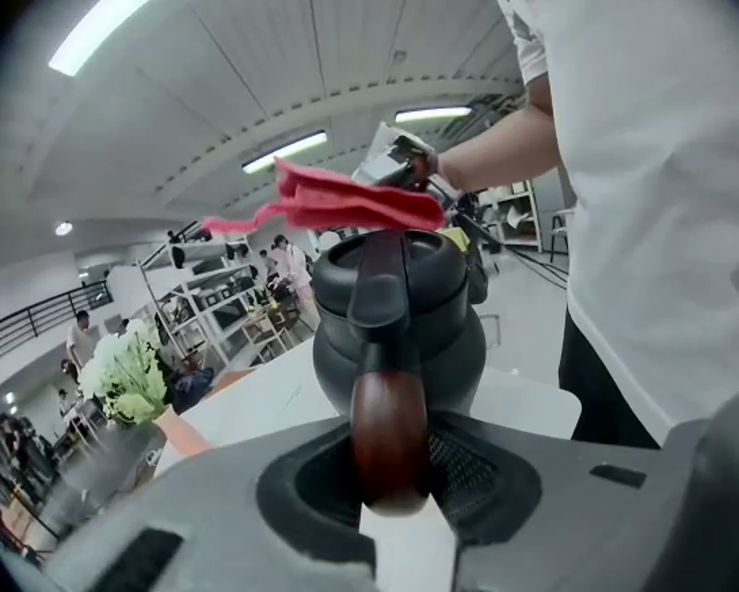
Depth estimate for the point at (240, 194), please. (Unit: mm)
3678
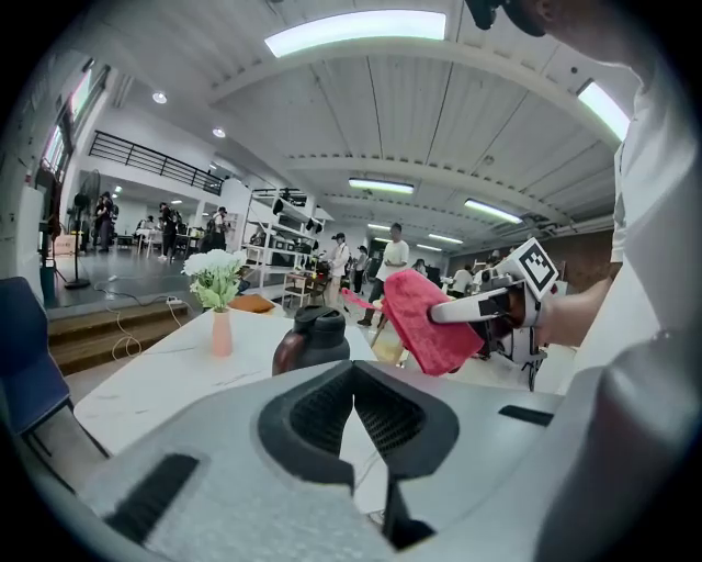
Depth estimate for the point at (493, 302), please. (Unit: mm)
167
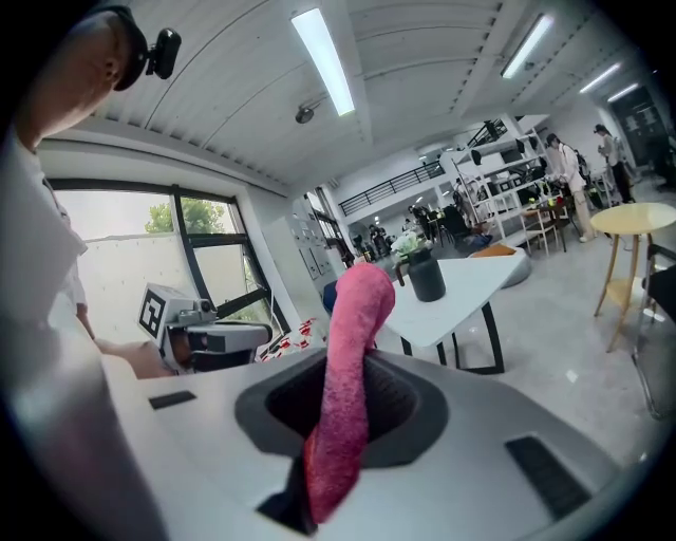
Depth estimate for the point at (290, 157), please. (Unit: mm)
2267
